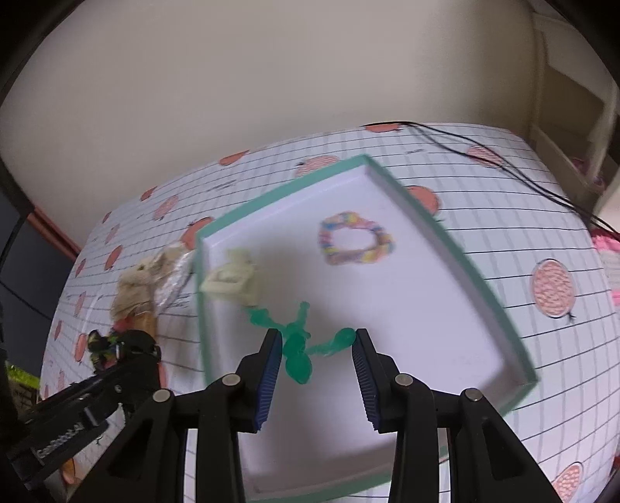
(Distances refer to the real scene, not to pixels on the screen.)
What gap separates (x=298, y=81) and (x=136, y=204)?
0.51m

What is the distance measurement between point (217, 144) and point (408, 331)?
52.6 cm

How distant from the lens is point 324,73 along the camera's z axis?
320mm

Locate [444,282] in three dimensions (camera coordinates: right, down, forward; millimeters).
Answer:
(112, 9, 183)

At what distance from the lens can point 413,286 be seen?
189 mm

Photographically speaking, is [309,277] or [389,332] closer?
[389,332]

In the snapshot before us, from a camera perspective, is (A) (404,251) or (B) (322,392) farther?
(A) (404,251)

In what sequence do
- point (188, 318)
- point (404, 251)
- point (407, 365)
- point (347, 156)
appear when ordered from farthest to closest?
point (347, 156)
point (188, 318)
point (404, 251)
point (407, 365)

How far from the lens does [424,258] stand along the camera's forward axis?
20.0 cm

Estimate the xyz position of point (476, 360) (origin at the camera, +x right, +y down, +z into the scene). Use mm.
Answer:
(125, 67, 143)

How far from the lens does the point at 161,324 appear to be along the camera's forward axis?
0.25 m

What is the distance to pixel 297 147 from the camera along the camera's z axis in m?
0.37

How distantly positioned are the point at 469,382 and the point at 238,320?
208 mm

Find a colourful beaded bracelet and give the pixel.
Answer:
[355,242]

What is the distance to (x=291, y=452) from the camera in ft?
0.48

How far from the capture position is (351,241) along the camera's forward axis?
9.07 inches

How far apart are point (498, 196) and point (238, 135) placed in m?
0.49

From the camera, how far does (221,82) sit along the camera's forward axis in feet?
1.10

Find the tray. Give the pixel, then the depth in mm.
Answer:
(477, 279), 152 mm
